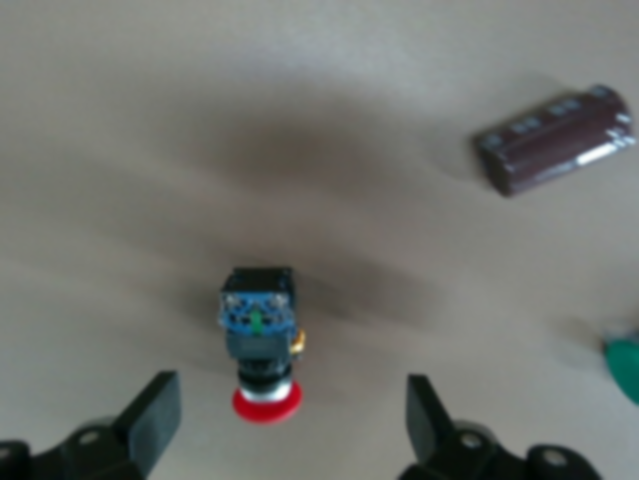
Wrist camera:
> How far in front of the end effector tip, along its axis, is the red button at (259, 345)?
1.3in
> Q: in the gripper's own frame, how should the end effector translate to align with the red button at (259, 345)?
left by 0.8in, then up by 0.1in
